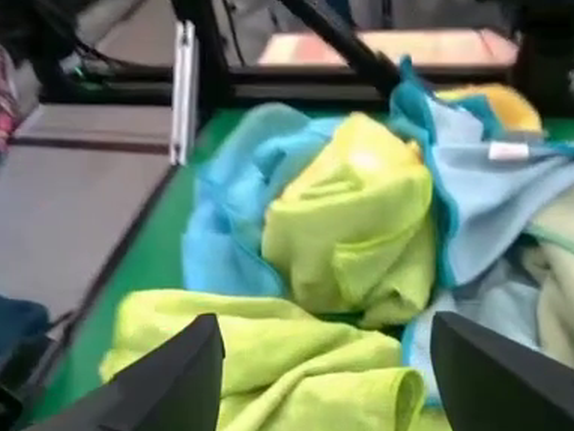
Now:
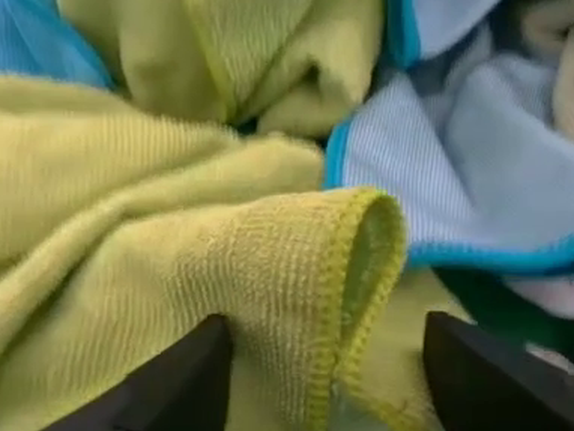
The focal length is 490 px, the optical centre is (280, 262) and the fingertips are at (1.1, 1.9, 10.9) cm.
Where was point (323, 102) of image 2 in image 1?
[402, 307]
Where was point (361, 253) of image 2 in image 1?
[406, 393]
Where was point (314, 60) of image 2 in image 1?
[395, 289]
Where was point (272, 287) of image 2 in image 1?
[367, 405]
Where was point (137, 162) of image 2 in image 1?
[308, 345]
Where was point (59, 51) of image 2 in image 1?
[257, 271]
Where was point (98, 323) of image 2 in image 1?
[294, 423]
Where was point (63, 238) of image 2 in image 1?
[280, 383]
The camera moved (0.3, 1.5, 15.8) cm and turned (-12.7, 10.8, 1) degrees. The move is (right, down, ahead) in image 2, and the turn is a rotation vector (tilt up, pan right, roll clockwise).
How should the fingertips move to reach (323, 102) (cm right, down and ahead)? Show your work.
Match in image 1: (402, 307)
Lens distortion: small
With the camera's turn undone = (402, 307) rotated by (12.7, -10.8, -1) degrees = (307, 197)
Shift in y = 197 − 102 = 95 px
Pixels from centre = 197 − 262 = -65 px
Depth = (focal length × move down − pixels from centre × move ahead) ÷ shift = (490 × 1.5 − (-65) × 15.8) ÷ 95 = (735 − (-1027)) ÷ 95 = 1762 ÷ 95 = 18.5 cm
Right of the camera = (x − centre x) × depth ÷ focal length = (323 − 280) × 18.5 ÷ 490 = 1.6 cm
Down from the camera = (y − centre y) × depth ÷ focal length = (102 − 262) × 18.5 ÷ 490 = -6.0 cm
From the fingertips = (right, down, depth) − fingertips = (1.6, -6.0, 18.5) − (1.1, 1.9, 10.9) = (0.5, -7.9, 7.6) cm
Between the fingers? no
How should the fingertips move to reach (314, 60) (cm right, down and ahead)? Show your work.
Match in image 1: (395, 289)
Lens distortion: small
With the camera's turn undone = (395, 289) rotated by (12.7, -10.8, -1) degrees = (301, 179)
Shift in y = 179 − 60 = 119 px
Pixels from centre = 179 − 262 = -83 px
Depth = (focal length × move down − pixels from centre × move ahead) ÷ shift = (490 × 1.5 − (-83) × 15.8) ÷ 119 = (735 − (-1311.4)) ÷ 119 = 2046.4 ÷ 119 = 17.2 cm
Right of the camera = (x − centre x) × depth ÷ focal length = (314 − 280) × 17.2 ÷ 490 = 1.2 cm
Down from the camera = (y − centre y) × depth ÷ focal length = (60 − 262) × 17.2 ÷ 490 = -7.1 cm
From the fingertips = (right, down, depth) − fingertips = (1.2, -7.1, 17.2) − (1.1, 1.9, 10.9) = (0.1, -9.0, 6.3) cm
Between the fingers? no
